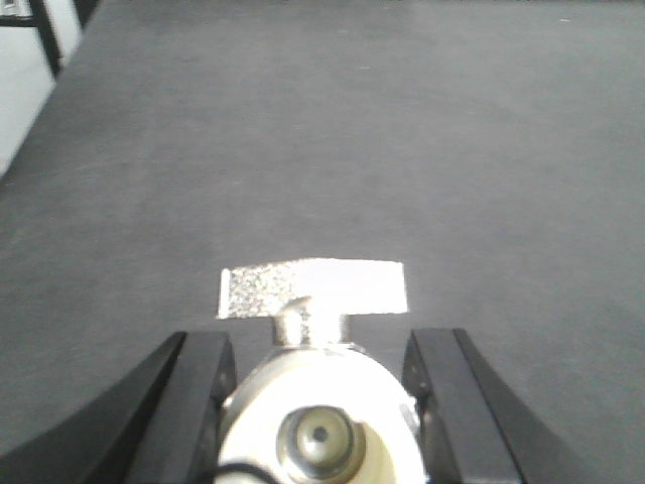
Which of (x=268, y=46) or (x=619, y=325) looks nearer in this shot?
(x=619, y=325)

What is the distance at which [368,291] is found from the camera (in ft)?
0.445

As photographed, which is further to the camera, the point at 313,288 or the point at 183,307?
the point at 183,307

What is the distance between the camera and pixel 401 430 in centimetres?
9.5

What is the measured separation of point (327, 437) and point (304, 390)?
14 millimetres

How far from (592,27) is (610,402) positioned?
0.735 m

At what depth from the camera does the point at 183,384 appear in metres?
0.095

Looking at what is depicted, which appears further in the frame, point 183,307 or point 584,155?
point 584,155

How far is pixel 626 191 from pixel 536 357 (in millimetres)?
265

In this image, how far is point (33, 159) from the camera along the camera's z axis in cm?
55.3

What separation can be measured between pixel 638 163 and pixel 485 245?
246mm

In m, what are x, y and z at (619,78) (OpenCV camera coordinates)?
(0.452, -0.208, 0.735)

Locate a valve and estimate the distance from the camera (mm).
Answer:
(313,413), 103 mm

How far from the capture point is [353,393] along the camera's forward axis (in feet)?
0.321

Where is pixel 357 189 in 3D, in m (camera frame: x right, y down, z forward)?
(0.049, -0.033, 0.530)

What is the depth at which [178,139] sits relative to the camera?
0.590 meters

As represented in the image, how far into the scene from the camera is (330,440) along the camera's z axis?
0.341 feet

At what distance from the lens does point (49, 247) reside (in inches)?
18.00

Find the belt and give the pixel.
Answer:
(352, 121)

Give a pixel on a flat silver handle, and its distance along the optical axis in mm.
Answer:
[313, 287], 126 mm
